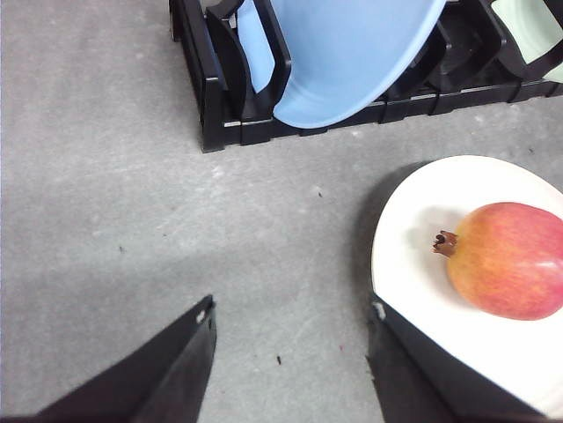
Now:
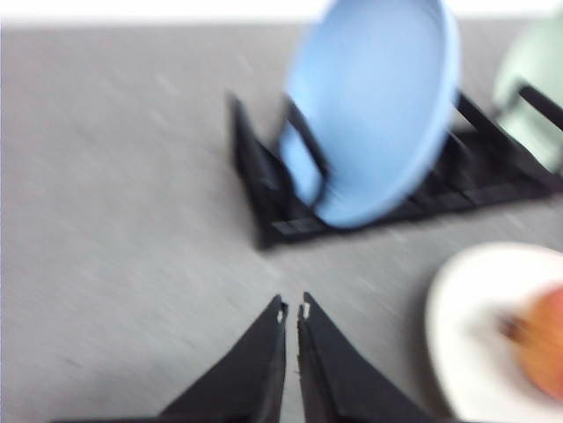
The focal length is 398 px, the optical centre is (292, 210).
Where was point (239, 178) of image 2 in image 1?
[186, 50]
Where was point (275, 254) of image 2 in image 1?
[224, 154]
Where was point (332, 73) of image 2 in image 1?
out of view
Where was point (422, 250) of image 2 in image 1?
[383, 155]
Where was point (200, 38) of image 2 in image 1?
out of view
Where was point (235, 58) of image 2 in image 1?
out of view
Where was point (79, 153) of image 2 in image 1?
out of view
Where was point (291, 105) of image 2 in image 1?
out of view
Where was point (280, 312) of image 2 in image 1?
on the gripper
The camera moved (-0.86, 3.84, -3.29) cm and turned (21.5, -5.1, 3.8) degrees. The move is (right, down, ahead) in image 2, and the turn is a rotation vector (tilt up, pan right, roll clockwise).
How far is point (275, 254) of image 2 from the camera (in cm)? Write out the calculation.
Same point in image 1: (224, 154)
Lens distortion: small
With the camera's turn undone = (224, 154) rotated by (-21.5, 5.1, -3.8) degrees = (261, 309)
Shift in y = 309 - 254 = 55 px
Pixels from centre = 309 - 210 = 99 px
Depth = (focal length * move down - pixels from centre * move ahead) / shift = (398 * 3.84 - 99 * (-3.29)) / 55 = (1528.32 - (-325.71)) / 55 = 1854.03 / 55 = 33.7 cm
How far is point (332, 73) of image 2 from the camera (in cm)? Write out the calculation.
Same point in image 1: out of view, so can't triangulate
Depth ~ 38.5 cm
